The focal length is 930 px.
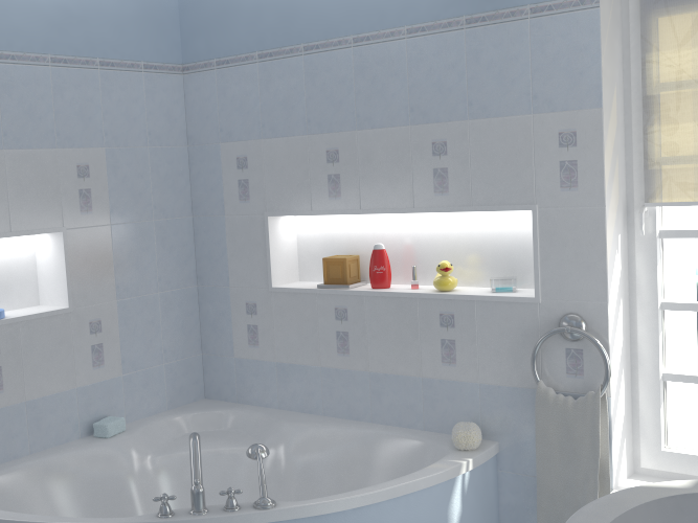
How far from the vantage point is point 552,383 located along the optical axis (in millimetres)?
3422

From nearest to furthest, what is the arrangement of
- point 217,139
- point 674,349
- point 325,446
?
1. point 674,349
2. point 325,446
3. point 217,139

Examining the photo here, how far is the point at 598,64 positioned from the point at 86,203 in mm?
2100

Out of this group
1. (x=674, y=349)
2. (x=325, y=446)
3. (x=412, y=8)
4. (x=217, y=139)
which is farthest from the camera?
(x=217, y=139)

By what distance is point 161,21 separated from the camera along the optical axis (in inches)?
165

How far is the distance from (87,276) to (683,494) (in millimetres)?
2699

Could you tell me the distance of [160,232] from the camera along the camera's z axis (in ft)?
13.8

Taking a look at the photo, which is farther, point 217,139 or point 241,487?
point 217,139

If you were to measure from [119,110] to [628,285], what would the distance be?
7.28ft

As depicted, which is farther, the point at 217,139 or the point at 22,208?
the point at 217,139

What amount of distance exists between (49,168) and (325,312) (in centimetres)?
130

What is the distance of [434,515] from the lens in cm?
325

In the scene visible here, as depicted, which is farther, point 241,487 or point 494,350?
point 241,487

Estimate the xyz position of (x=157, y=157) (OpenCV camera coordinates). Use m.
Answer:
(-0.87, -0.48, 4.19)

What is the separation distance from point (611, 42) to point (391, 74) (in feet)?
2.74

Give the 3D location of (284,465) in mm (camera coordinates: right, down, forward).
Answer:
(-271, 851, 3853)

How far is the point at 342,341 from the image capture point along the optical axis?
3948 millimetres

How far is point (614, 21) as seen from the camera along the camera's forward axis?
329 centimetres

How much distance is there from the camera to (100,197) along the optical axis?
3.92 m

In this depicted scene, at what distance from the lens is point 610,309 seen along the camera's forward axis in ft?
10.8

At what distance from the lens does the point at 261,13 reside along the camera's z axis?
4008 millimetres

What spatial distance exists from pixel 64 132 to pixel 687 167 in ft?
7.84

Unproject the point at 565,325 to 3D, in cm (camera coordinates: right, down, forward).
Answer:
(76, 23, 334)
